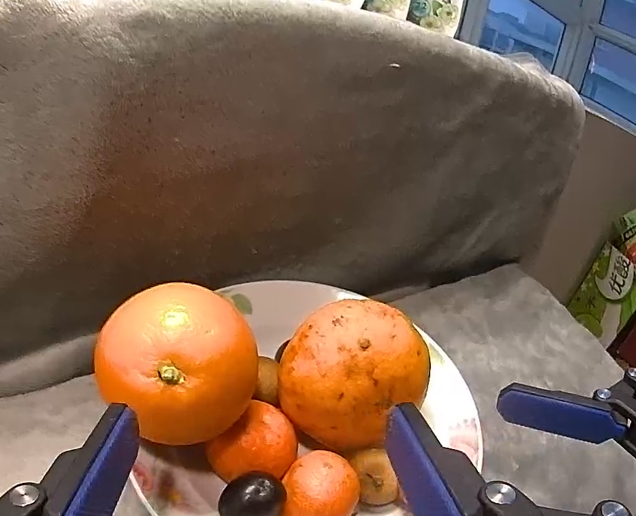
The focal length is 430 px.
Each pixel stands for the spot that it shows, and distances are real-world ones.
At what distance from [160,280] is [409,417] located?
157mm

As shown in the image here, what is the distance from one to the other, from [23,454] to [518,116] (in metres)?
0.39

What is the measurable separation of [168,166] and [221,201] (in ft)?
0.12

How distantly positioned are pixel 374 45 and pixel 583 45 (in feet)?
6.33

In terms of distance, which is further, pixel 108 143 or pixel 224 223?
pixel 224 223

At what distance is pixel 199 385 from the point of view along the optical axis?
12.7cm

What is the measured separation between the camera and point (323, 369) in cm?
17.2

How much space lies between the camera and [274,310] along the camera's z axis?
24.9cm

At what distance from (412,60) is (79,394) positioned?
0.26 meters

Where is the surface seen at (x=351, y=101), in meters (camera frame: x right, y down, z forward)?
(0.019, -0.081, 0.210)

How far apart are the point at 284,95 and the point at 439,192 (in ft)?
0.48

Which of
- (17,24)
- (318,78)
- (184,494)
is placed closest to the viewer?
(17,24)

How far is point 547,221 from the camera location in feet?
1.34

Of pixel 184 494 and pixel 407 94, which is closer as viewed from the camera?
pixel 184 494

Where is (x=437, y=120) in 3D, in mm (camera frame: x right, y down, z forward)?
(77, -87, 251)

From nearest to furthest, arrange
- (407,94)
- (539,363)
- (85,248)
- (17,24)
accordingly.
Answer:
(17,24) < (85,248) < (407,94) < (539,363)

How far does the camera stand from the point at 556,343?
319mm

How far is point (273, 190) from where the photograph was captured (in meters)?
0.22

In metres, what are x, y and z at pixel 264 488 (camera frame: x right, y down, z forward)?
(-0.019, 0.087, 0.143)

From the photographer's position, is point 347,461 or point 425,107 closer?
point 347,461

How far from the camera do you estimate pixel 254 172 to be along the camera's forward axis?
202 mm

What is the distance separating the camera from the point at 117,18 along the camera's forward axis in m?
0.13

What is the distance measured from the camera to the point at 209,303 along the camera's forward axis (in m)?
0.15
